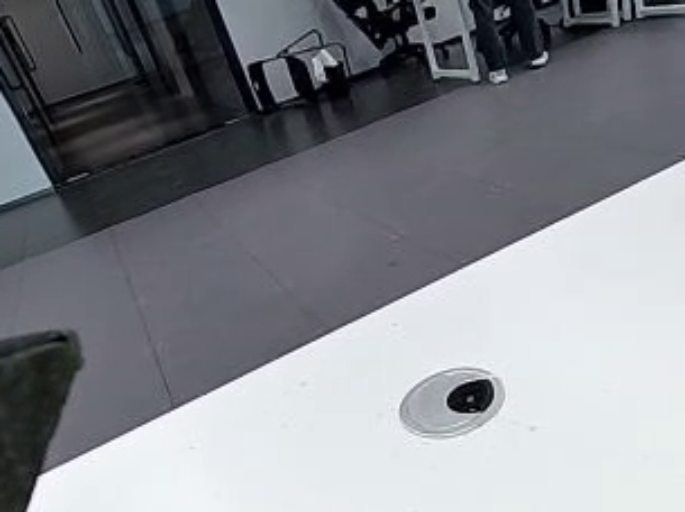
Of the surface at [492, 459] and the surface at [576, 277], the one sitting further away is the surface at [576, 277].
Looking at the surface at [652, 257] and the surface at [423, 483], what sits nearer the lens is the surface at [423, 483].
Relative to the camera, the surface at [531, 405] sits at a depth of 0.358 m.
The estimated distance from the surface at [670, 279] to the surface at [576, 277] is 0.065 m.
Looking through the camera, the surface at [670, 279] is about 0.419 m away.
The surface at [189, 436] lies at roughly 0.453 m from the camera.
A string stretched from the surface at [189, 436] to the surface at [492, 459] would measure 0.214 m.
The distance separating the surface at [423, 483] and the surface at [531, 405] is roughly 0.076 m.
